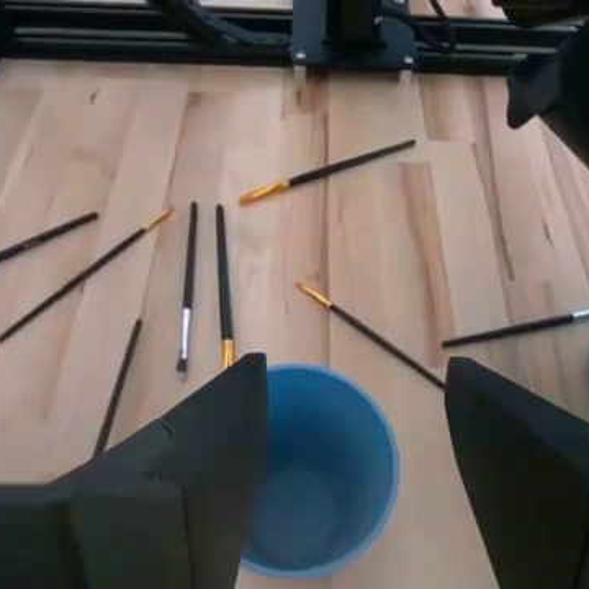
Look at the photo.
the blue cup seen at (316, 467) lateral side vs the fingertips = left
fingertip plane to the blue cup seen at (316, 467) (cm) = 16.8
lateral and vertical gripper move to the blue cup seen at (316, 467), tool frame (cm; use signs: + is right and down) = [-1.0, 15.3]
